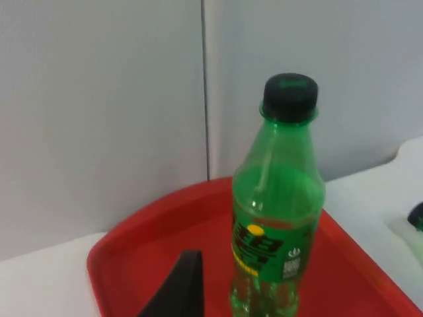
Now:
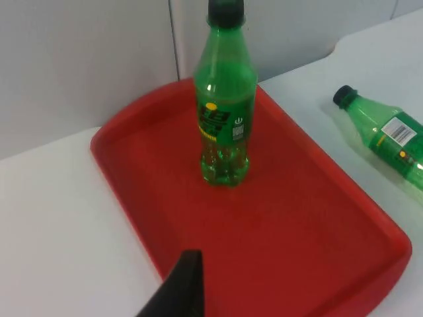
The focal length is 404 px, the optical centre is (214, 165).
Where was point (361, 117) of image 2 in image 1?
out of view
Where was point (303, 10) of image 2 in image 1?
[364, 107]
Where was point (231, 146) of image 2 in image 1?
[277, 282]
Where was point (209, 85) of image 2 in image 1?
[255, 201]
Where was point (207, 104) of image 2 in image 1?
[249, 226]
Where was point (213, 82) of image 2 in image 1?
[261, 198]
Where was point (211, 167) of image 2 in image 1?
[244, 306]
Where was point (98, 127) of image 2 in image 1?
[103, 234]
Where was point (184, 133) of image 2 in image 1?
[211, 248]
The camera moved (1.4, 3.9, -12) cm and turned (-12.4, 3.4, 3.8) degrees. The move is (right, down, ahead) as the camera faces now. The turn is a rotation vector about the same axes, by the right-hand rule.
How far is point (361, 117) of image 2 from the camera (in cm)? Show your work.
Match in image 1: out of view, so can't triangulate
Estimated depth ≈ 52.3 cm
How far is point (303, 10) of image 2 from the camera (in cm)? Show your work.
Match in image 1: (364, 107)
Lens distortion: small
Without the rotation = (364, 107) rotated by (12.4, -3.4, -3.8) degrees = (338, 6)
Shift in x = 338 − 303 = 35 px
Pixels from centre = 338 − 214 = 124 px
Depth = (focal length × move right − pixels from centre × move ahead) ÷ shift = (404 × 1.4 − 124 × (-12)) ÷ 35 = (565.6 − (-1488)) ÷ 35 = 2053.6 ÷ 35 = 58.7 cm
